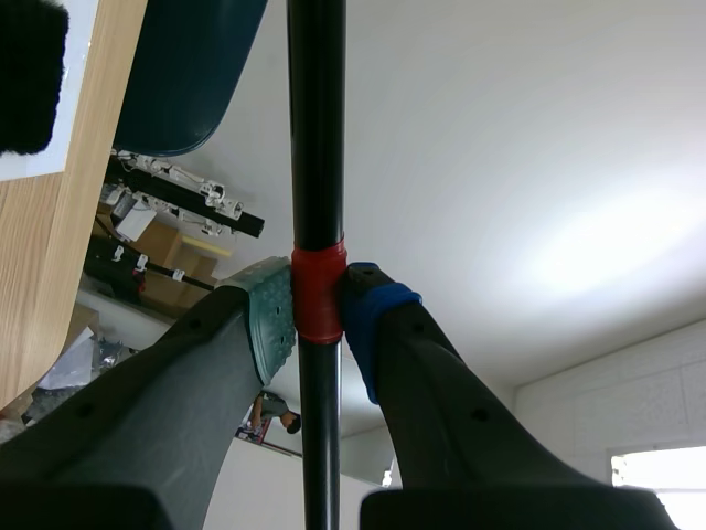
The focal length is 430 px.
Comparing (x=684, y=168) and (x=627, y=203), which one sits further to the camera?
(x=627, y=203)

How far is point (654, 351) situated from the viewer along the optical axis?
71.95 inches

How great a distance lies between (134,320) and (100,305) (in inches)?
6.32

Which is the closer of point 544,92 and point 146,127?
point 146,127

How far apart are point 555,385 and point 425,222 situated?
133.5cm

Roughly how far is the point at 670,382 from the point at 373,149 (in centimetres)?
149.3

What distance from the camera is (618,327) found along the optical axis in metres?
1.891

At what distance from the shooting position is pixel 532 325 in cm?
206.1

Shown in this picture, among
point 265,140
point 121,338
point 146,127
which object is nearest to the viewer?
point 146,127

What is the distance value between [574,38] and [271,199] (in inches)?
47.90

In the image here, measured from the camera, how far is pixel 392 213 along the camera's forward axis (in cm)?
169.1

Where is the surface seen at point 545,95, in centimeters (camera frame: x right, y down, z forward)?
(50.4, -45.2, 115.9)

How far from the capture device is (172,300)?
87.19 inches

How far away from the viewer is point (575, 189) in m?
1.378

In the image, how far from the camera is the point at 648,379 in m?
1.802

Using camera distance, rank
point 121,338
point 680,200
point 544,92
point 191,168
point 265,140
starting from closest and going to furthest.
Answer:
point 544,92 → point 680,200 → point 265,140 → point 191,168 → point 121,338

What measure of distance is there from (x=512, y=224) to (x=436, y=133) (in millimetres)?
476

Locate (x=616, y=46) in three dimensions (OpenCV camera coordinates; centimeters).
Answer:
(61.7, -51.8, 102.3)

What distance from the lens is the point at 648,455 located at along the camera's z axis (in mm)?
1668

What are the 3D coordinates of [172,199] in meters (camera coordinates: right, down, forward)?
(-0.755, -0.255, 1.736)

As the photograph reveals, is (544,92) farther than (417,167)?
No

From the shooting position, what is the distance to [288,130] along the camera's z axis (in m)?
1.491

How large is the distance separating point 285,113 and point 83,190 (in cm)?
108.1
